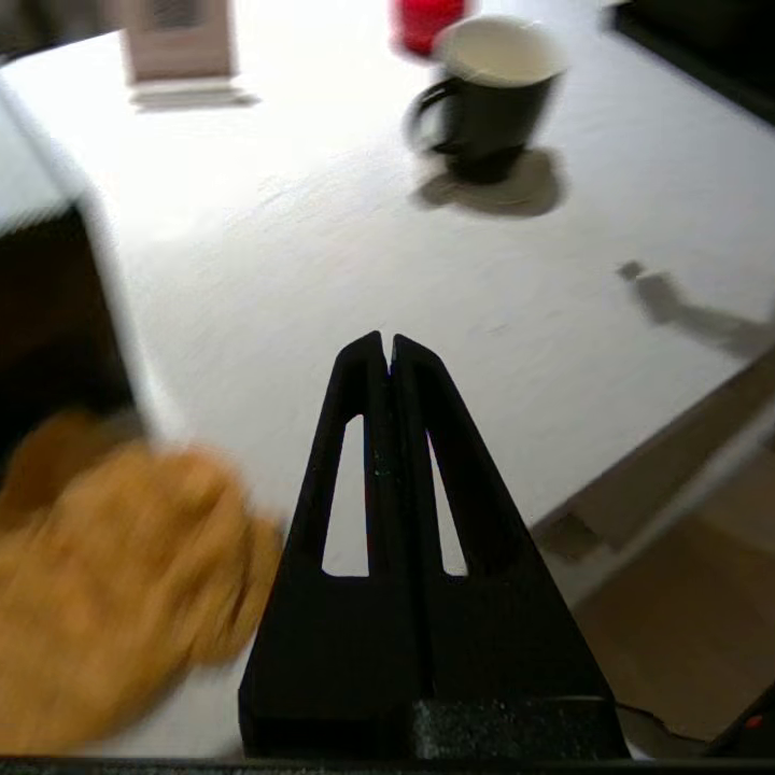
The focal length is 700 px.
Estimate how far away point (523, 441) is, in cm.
42.9
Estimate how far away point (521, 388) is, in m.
0.45
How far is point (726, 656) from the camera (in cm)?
123.8
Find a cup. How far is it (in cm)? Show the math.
Location: (501, 57)
Edge pixels: (444, 73), (538, 121)
Size in the image = √((538 − 444)² + (121 − 73)²) = 106 px
Actual size ≈ 7.9 cm
Distance from the camera = focal length × actual size / size in the image = 700 × 7.9 / 106 = 52.2 cm
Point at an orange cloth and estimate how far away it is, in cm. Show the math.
Location: (103, 572)
Edge pixels: (9, 467), (153, 702)
Size in the image = √((153 − 9)² + (702 − 467)²) = 276 px
Actual size ≈ 14.2 cm
Distance from the camera = focal length × actual size / size in the image = 700 × 14.2 / 276 = 36.0 cm
